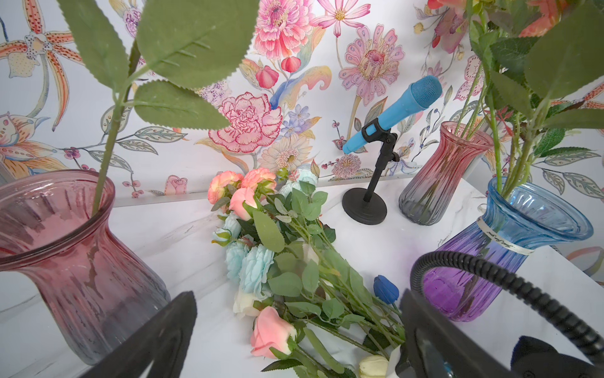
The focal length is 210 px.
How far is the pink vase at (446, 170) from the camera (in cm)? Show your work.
Actual size ≈ 20.4 cm
Opposite edges: (416, 222), (465, 139)
Size in the image = √((465 - 416)² + (222 - 139)²) = 96 px
Depth = focal length · actual size / size in the image = 210 · 20.4 / 96 = 44.6 cm
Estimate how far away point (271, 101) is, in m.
0.45
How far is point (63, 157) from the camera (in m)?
0.40
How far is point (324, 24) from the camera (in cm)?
39.1
